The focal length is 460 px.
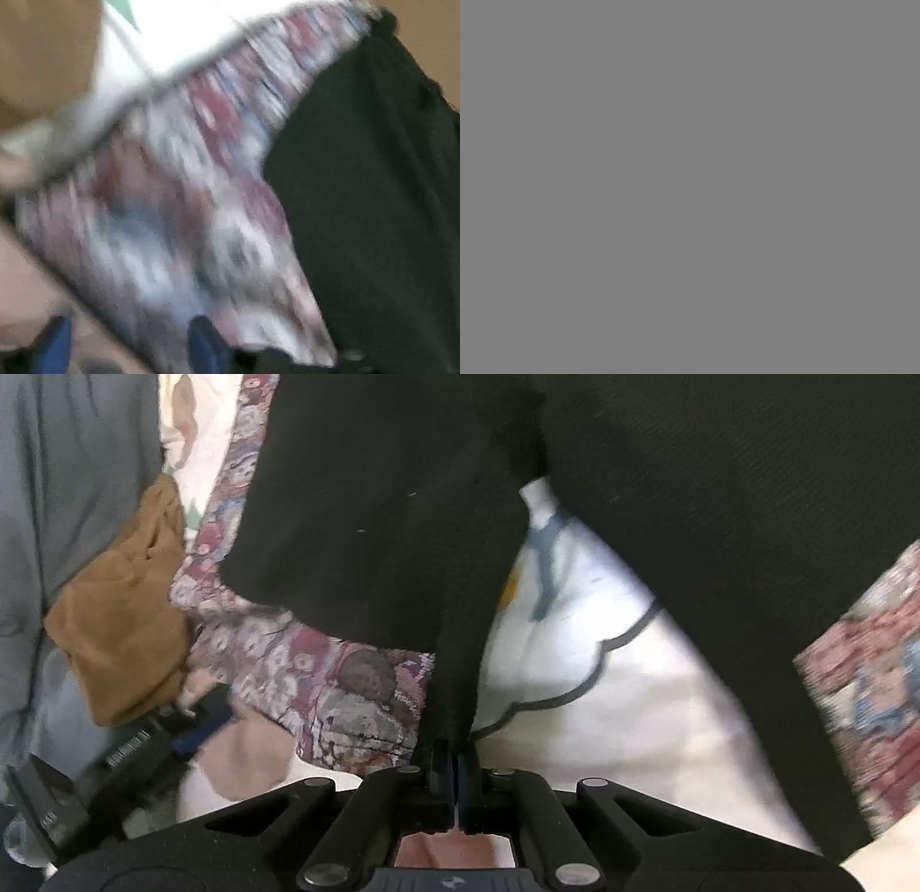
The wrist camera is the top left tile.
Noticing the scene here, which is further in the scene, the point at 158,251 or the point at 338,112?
the point at 338,112

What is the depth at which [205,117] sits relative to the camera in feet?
0.74

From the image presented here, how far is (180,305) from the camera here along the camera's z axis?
180 mm

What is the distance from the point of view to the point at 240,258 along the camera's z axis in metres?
0.19

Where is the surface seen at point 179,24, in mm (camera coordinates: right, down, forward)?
(-31, -109, 290)

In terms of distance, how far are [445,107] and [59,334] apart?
1.592 ft

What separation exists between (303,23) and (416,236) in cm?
19.6

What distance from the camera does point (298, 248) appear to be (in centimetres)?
24.1

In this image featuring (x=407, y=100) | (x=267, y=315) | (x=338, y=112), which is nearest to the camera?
(x=267, y=315)

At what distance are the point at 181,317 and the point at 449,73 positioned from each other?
2.134ft

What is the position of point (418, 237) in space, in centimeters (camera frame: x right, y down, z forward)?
(14.2, 3.5, 31.6)

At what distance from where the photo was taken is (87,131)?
20.4 cm

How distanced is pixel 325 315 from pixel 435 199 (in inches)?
7.47

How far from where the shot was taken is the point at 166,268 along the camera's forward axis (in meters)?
0.18

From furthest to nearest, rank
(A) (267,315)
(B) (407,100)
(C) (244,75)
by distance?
(B) (407,100) > (C) (244,75) > (A) (267,315)

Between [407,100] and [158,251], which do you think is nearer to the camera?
[158,251]

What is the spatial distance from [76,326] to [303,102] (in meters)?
0.24

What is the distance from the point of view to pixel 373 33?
1.530ft

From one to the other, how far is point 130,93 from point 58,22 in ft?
0.18

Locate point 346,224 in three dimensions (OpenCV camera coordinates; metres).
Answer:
(0.074, 0.022, 0.277)

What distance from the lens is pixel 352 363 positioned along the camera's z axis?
0.313 feet

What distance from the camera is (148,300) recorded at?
0.573ft

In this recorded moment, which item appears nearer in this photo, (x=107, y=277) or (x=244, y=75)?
(x=107, y=277)
